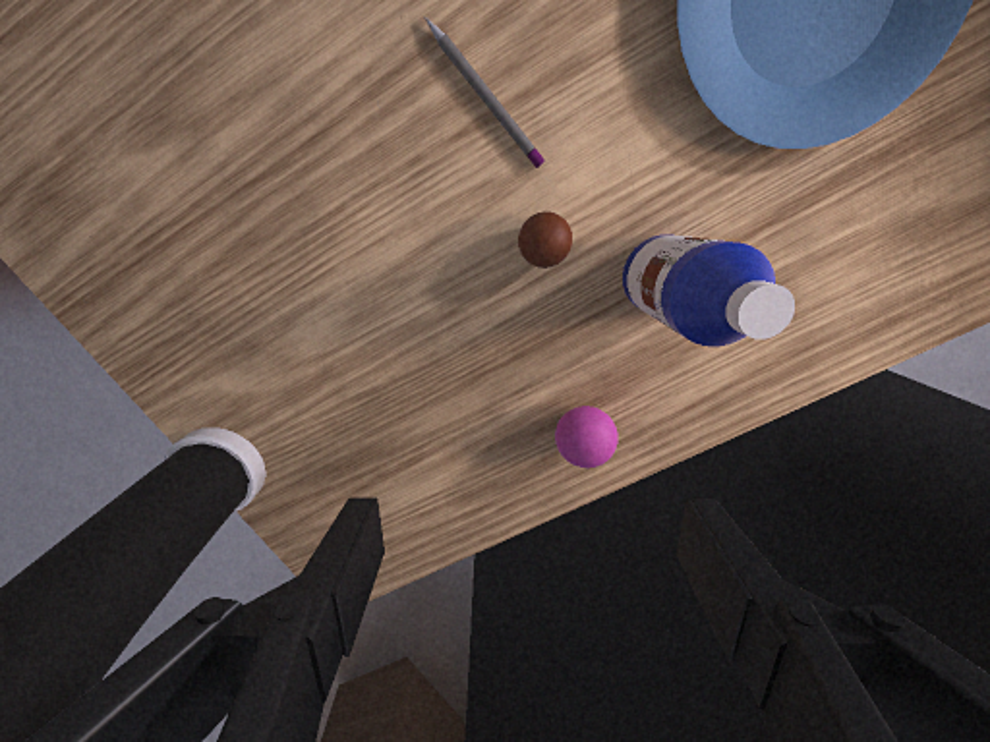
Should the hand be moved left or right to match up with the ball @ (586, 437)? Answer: right
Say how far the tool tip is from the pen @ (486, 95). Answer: 32.1 cm
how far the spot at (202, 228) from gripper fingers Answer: 38.7 cm
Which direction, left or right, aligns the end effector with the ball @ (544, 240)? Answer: right
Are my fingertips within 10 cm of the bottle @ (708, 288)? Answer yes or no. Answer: no
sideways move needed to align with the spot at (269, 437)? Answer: left: 23.9 cm
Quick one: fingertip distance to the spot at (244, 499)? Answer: 41.4 cm
